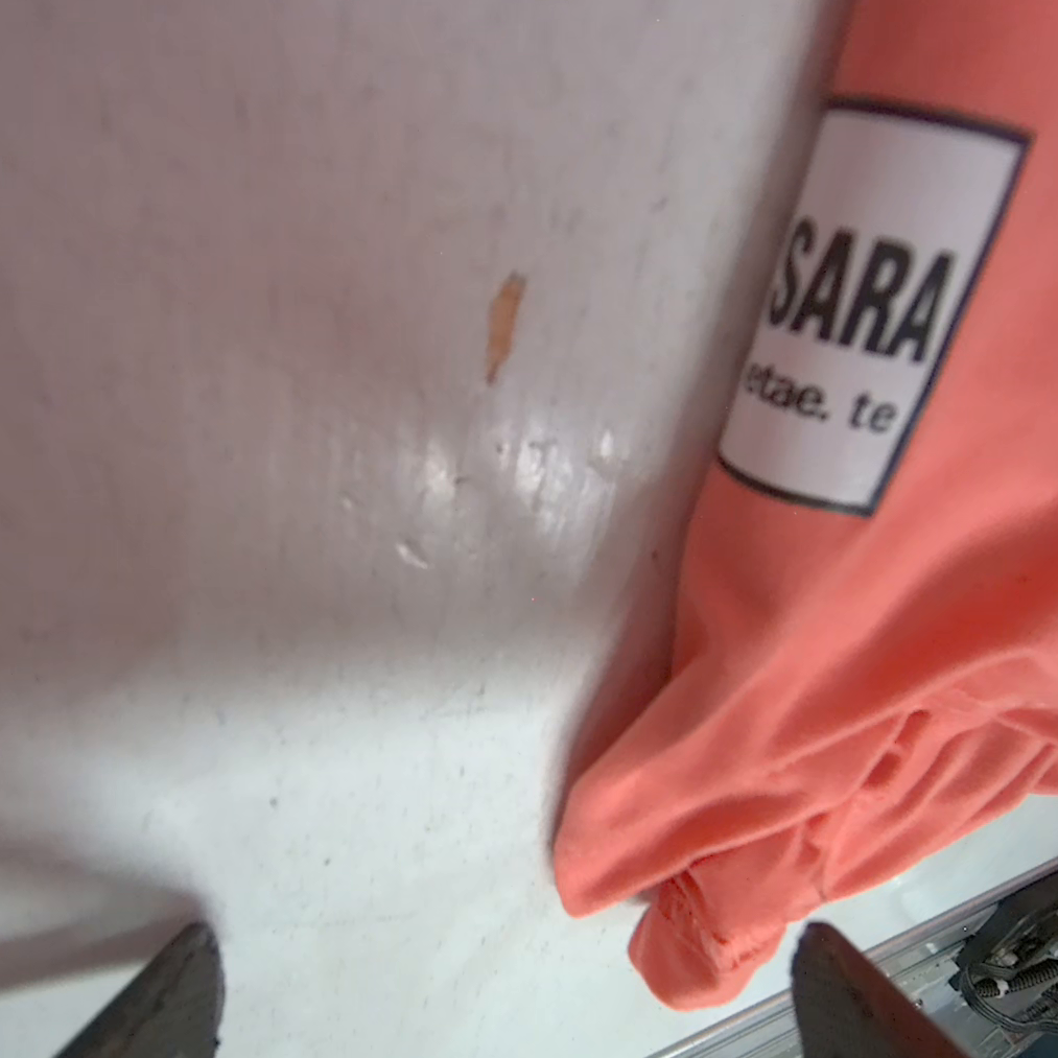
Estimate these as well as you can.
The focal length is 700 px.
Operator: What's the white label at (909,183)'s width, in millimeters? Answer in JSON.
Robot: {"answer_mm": 18}
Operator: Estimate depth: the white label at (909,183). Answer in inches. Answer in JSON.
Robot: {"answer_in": 2.5}
